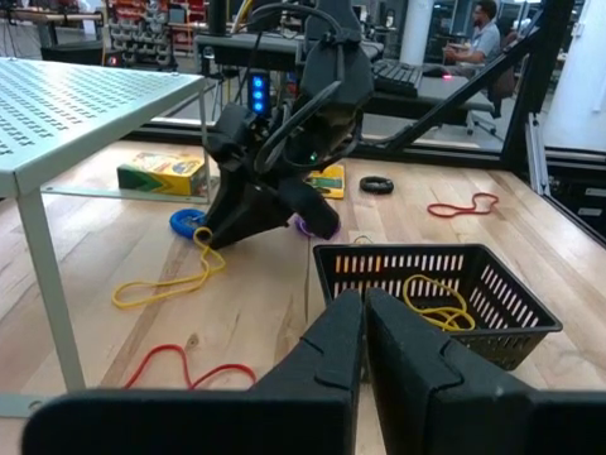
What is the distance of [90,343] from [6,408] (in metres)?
0.062

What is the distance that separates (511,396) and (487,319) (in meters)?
0.324

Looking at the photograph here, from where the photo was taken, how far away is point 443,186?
0.647m

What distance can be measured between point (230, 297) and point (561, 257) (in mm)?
381

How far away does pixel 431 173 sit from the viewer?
27.61 inches

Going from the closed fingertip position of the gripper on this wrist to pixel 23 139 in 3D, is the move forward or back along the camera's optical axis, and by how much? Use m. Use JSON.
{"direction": "forward", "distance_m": 0.108}

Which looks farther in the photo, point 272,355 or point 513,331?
point 272,355

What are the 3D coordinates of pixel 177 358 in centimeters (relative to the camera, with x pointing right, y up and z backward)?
(-8.9, -9.3, -29.4)

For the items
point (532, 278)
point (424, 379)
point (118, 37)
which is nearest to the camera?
point (424, 379)

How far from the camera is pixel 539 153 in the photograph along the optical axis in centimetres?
68.7

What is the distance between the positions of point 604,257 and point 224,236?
1.458 ft

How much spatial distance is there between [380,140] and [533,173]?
275 mm

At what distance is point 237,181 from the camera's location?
42.6 centimetres

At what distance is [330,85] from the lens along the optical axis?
354 mm

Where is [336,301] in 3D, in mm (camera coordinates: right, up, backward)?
(8, -17, -95)

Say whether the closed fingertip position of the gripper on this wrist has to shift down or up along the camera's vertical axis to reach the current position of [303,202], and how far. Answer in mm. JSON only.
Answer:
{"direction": "up", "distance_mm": 42}

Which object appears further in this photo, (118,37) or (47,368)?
(118,37)

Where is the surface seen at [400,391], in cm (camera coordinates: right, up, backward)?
(1.8, -3.0, -7.5)

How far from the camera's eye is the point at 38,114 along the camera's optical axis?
26.4cm

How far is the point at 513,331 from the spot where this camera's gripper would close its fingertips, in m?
0.196

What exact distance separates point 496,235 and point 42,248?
0.478 m

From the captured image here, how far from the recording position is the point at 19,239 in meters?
0.423

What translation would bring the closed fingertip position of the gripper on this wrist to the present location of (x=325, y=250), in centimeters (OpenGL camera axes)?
(0.2, 0.1, -22.6)

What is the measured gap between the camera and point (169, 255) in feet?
1.365

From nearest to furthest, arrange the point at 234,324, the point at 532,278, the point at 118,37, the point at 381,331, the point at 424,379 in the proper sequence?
1. the point at 424,379
2. the point at 381,331
3. the point at 234,324
4. the point at 532,278
5. the point at 118,37

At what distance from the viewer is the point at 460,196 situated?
0.612m

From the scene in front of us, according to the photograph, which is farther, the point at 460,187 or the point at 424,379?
the point at 460,187
